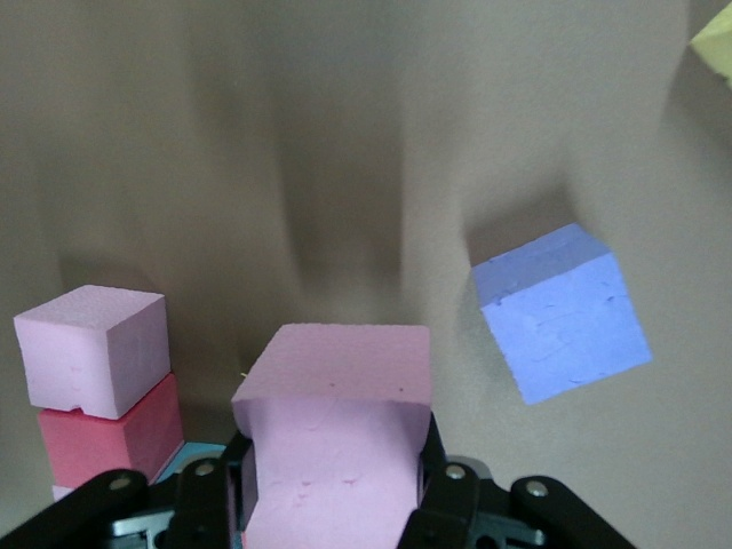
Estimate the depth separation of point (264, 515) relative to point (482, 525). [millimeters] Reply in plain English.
Looks like 33 mm.

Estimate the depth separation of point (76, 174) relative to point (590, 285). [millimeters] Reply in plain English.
Looks like 87 mm.

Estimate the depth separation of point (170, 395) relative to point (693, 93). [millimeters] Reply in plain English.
Looks like 107 mm.

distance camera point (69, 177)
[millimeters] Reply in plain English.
About 284 mm.

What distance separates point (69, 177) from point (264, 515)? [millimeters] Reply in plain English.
I get 259 mm.

